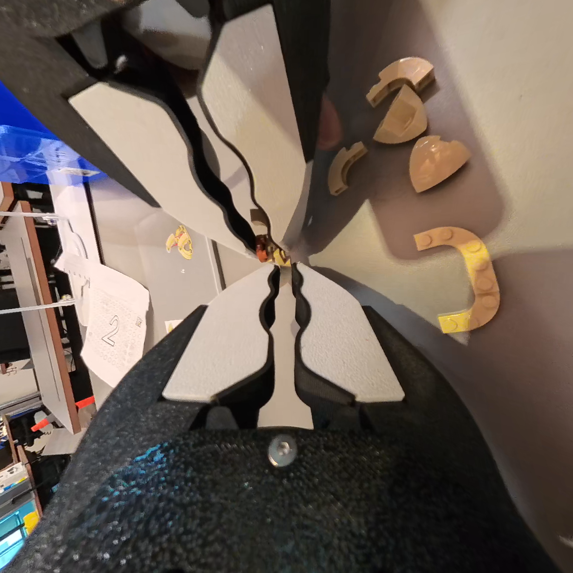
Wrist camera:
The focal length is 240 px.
<question>Roughly how far is the spot at (546, 483) from the spot at (289, 278) in the actual scene, in cm?</question>
<answer>15.2 cm.</answer>
<question>Find the distance between the spot at (289, 278) and the camera. Give it in cm.</question>
<answer>16.3 cm.</answer>
<question>Report the depth value at the spot at (51, 489). Give it in cm.</question>
<answer>313.3 cm.</answer>
<question>What distance separates the spot at (249, 100) from the camera, in cm?</question>
<answer>7.4 cm.</answer>
